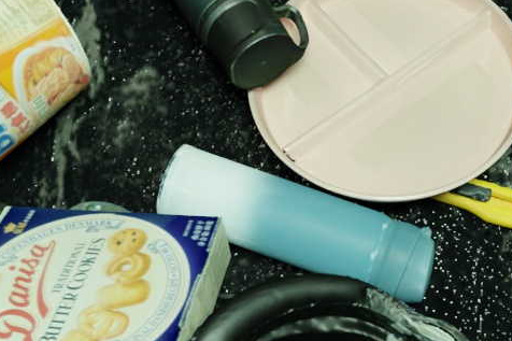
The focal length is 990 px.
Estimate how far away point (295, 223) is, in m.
0.739
